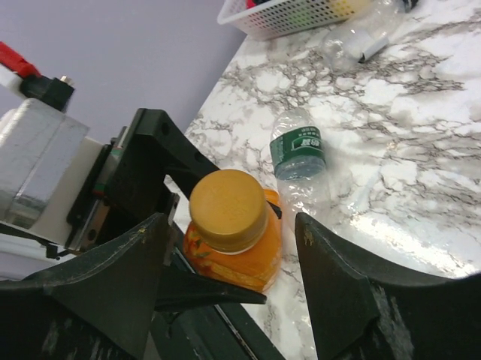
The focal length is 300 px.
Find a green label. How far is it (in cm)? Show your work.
Position in the image: (301, 142)
Opposite edges: (272, 156), (320, 140)
Size in the image = √((320 − 272)² + (156 − 140)²) = 51 px
Physical size ≈ 6.9 cm
Distance from the camera = focal length × physical size / size in the image = 300 × 6.9 / 51 = 40.6 cm
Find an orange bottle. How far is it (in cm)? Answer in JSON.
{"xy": [233, 247], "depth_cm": 15.3}
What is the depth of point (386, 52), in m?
0.43
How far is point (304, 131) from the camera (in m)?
0.41
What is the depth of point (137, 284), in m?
0.11
